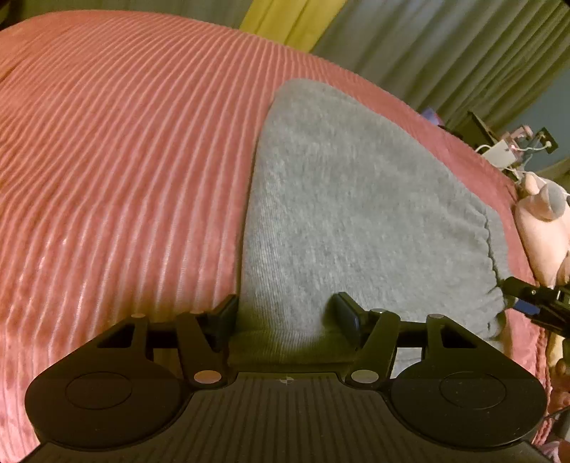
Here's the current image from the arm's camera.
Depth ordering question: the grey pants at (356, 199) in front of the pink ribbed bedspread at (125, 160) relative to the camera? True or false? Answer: False
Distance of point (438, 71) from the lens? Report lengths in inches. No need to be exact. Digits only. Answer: 40
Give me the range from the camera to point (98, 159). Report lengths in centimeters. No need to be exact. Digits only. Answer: 14
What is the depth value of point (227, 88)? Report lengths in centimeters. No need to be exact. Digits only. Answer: 25
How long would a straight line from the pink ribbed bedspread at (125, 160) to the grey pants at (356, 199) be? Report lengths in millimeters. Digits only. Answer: 169
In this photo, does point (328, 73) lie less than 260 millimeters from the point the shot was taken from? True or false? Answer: False
